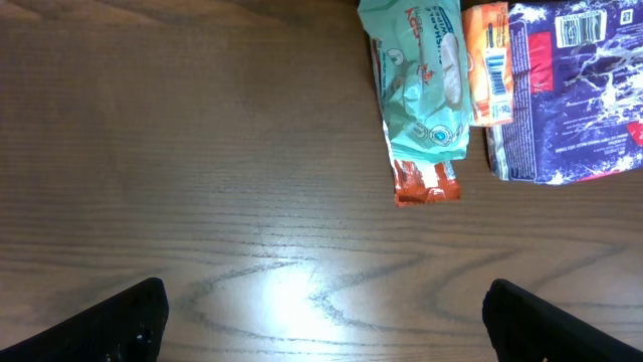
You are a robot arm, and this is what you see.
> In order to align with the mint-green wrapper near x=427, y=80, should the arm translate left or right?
right
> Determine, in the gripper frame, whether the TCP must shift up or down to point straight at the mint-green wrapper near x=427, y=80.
up
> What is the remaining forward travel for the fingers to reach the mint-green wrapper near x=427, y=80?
approx. 12.9 cm
